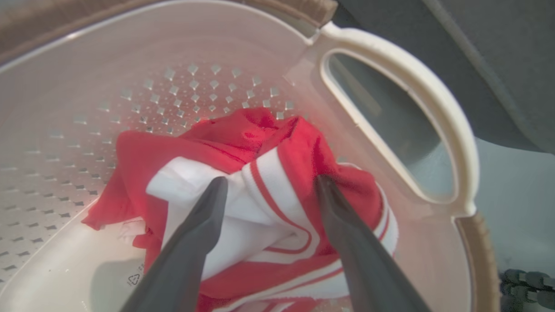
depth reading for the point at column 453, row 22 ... 7 inches
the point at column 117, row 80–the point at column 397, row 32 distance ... 9 inches
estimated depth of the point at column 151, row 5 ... 4 inches
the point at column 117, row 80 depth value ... 5 inches
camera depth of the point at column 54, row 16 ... 3 inches
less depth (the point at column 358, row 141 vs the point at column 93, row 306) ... the point at column 358, row 141
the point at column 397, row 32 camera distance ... 8 inches
